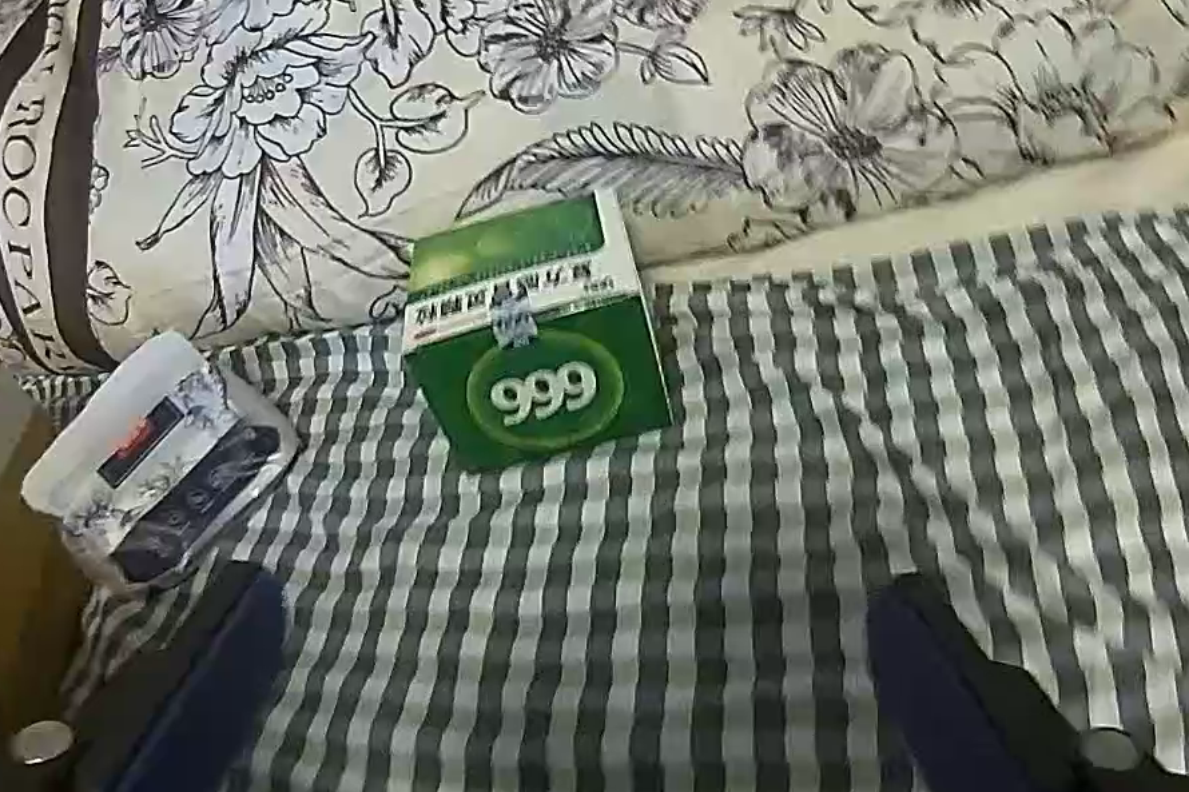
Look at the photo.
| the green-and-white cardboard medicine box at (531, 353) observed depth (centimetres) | 29.6 |
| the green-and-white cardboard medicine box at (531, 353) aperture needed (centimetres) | 8.9 |
